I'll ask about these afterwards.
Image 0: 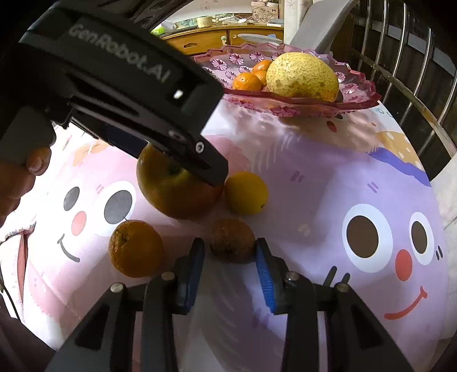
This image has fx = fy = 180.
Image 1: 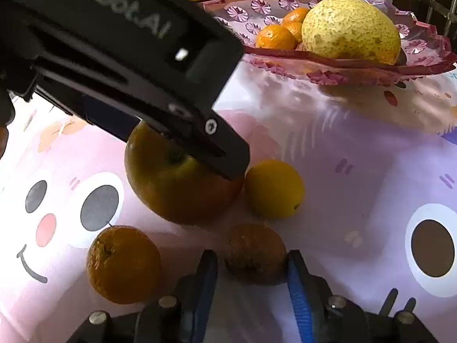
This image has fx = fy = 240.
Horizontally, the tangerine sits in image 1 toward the left.
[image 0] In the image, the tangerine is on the left.
